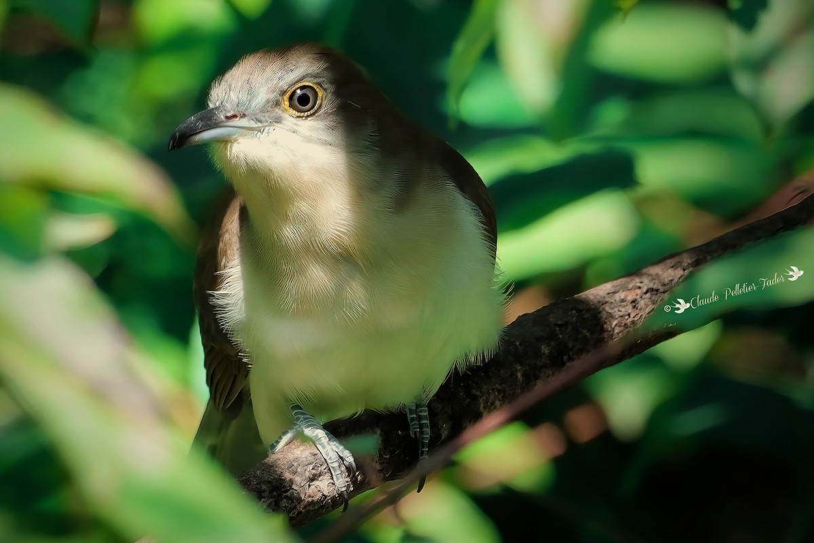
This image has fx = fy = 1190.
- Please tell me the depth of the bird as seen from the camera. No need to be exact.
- Around 29 cm.
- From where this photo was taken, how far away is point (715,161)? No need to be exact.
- Around 40 cm.
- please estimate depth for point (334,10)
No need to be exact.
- Around 42 cm.
